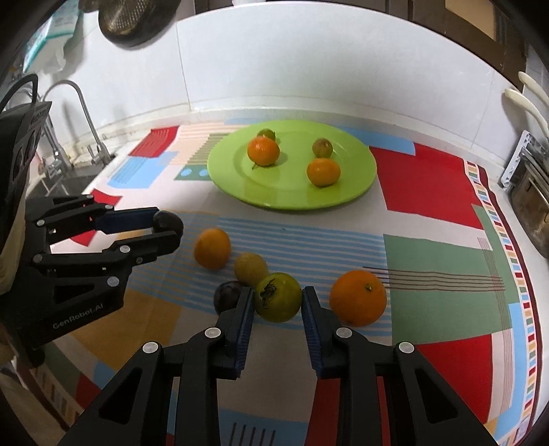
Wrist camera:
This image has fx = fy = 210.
**A list sorted from nearest to farthest from the camera puts the yellowish fruit at pixel <250, 267> before the brownish-yellow fruit at pixel <323, 149>. Is that order wrong or correct?**
correct

**In top-left-origin pixel coordinates, would checking whether the y of the green fruit at pixel <277, 296> exceeds the y of the brownish-yellow fruit at pixel <323, 149> return true?**
yes

**If the gripper always grabs whichever remaining object is closest to the camera, would it grab the brownish-yellow fruit at pixel <323, 149> later than the green fruit at pixel <277, 296>?**
yes

**If the camera were pointing due north, would the orange at pixel <357, 294> be east or west of the yellowish fruit at pixel <250, 267>?**
east

